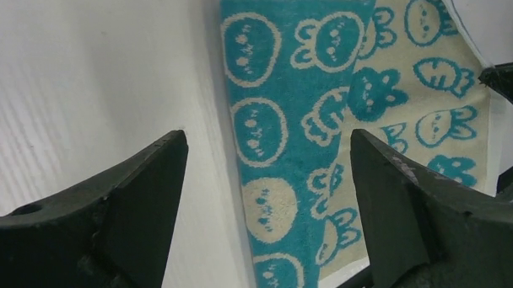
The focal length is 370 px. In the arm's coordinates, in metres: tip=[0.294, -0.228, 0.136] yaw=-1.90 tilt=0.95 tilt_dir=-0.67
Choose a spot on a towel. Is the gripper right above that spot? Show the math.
Towel: pixel (292, 28)
Going straight down, the gripper lands at: (196, 116)
Gap right in the image ≈ 0.060 m
Gap up in the image ≈ 0.062 m
Image right, in the arm's axes = (cos(yaw), sin(yaw)) = (cos(-1.90), sin(-1.90)) = (-0.323, -0.946)
Image up, in the arm's axes = (-sin(yaw), cos(yaw)) = (0.946, -0.323)
Move = gap right × image right + gap up × image up = 0.060 × (-0.323, -0.946) + 0.062 × (0.946, -0.323) = (0.039, -0.077) m
Target = tip + move = (0.294, -0.228) + (0.039, -0.077) = (0.333, -0.305) m
Length of the move = √(0.039² + (-0.077)²) = 0.086 m
Lined up (within 0.02 m)? 0.086 ≥ 0.02, so no
